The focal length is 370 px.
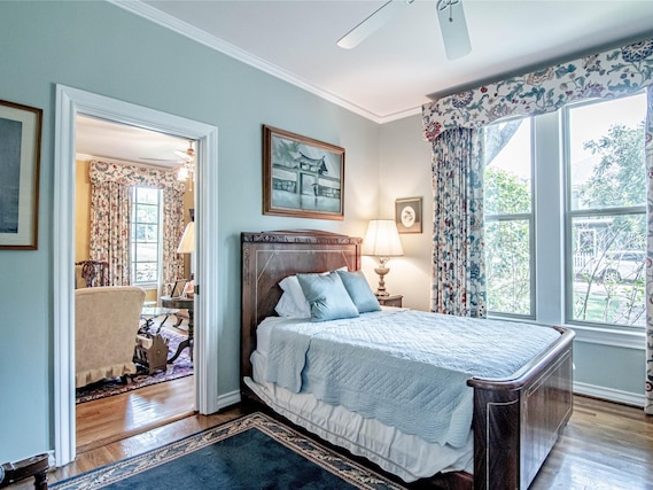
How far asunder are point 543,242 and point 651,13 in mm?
1801

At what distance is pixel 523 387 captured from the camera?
1661 millimetres

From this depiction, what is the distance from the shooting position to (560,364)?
226 centimetres

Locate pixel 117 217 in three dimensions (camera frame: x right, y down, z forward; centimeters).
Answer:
(-338, -45, 620)

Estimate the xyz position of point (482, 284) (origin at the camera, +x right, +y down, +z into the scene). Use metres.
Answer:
(1.51, 0.38, 3.55)

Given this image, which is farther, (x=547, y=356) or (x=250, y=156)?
(x=250, y=156)

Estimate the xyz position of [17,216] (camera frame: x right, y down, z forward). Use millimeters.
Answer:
(-1634, -152, 2052)

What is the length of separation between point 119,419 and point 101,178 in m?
4.49

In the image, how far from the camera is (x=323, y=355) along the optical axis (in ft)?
7.68

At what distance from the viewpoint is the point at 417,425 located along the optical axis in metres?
1.82

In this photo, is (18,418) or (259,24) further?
(259,24)

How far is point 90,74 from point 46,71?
218 millimetres

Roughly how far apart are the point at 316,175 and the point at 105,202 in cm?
419

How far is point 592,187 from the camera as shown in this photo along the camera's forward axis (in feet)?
10.2

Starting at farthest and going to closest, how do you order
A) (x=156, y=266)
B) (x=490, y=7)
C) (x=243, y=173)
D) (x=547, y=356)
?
(x=156, y=266) > (x=243, y=173) > (x=490, y=7) > (x=547, y=356)

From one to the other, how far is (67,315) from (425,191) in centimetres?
335

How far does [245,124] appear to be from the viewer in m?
3.10

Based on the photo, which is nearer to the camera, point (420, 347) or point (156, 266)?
point (420, 347)

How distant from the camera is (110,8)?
2.37m

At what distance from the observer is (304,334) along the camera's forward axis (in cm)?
251

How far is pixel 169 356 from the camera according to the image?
4.32 metres

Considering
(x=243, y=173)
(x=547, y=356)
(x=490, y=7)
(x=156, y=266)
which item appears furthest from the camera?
(x=156, y=266)

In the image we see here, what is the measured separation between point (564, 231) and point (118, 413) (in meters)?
3.93
